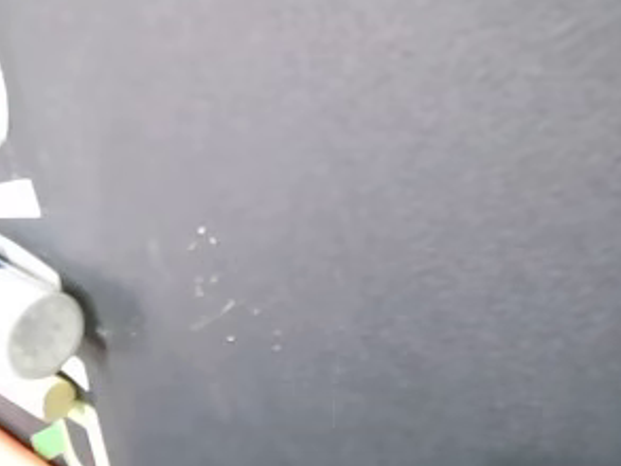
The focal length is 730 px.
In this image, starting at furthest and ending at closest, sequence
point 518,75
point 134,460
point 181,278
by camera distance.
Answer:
point 134,460
point 181,278
point 518,75

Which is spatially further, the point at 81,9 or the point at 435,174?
the point at 81,9

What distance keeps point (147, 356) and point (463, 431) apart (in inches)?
2.63

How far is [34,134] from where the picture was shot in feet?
0.440

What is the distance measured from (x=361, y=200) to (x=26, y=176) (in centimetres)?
8.1

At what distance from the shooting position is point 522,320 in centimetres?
8.3

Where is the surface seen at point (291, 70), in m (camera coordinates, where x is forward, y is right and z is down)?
(0.090, -0.002, -0.020)

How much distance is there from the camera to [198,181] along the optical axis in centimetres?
10.9

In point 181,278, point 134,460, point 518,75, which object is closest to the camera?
point 518,75

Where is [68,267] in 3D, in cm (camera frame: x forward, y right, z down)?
(14.6, -4.9, 0.7)

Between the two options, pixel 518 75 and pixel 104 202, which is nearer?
pixel 518 75

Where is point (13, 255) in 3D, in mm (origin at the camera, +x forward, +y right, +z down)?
(159, -65, 5)

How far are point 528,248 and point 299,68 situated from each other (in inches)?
1.33

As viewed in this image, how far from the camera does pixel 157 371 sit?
0.455 feet

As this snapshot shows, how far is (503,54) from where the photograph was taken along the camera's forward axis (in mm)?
73

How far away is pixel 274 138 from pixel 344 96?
1.4 cm

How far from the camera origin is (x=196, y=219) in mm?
113

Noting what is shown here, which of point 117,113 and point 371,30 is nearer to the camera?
point 371,30

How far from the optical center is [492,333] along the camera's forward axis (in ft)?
0.284

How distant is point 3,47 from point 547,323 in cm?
10.3

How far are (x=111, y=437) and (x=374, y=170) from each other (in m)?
0.106

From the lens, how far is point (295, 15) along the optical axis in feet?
0.283

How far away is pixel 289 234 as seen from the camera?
101 millimetres
